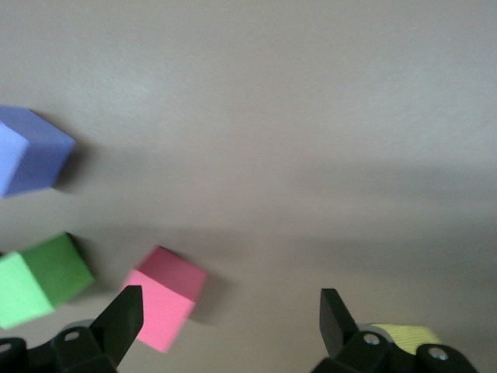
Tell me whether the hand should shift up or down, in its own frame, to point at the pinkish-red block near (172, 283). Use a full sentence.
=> For pointing at the pinkish-red block near (172, 283), the required vertical shift in gripper coordinates is down.
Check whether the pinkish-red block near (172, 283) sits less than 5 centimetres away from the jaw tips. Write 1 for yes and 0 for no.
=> 0
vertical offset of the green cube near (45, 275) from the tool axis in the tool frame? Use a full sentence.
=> The up/down move of the end effector in its own frame that lines it up with the green cube near (45, 275) is 2.6 centimetres down.
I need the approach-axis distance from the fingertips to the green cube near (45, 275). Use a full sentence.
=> Measured along the approach axis, the fingertips are short of the green cube near (45, 275) by 10.8 centimetres.
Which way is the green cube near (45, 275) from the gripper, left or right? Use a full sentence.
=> With the gripper as reference, the green cube near (45, 275) sits to the left.
